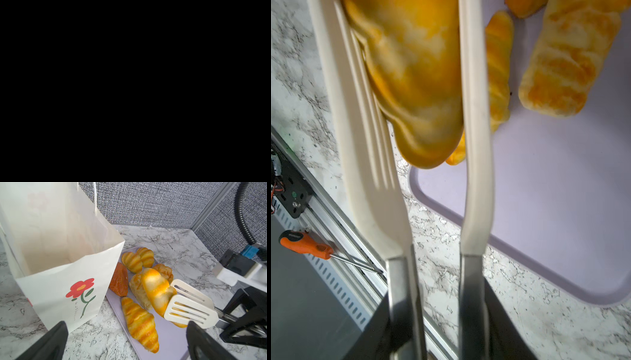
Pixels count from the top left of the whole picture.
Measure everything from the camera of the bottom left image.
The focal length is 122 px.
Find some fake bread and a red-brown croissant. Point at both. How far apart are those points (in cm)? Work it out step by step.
Fake bread: pixel (140, 324), depth ≈ 31.7 cm
Red-brown croissant: pixel (118, 282), depth ≈ 38.1 cm
Offset across the image ≈ 10.7 cm
Depth offset = 38.1 − 31.7 = 6.4 cm
Total distance = √(offset across the image² + depth offset²) = √(10.7² + 6.4²) = 12.5 cm
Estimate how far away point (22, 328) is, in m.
0.277
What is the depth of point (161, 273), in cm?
44.3
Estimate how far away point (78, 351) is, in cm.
28.3
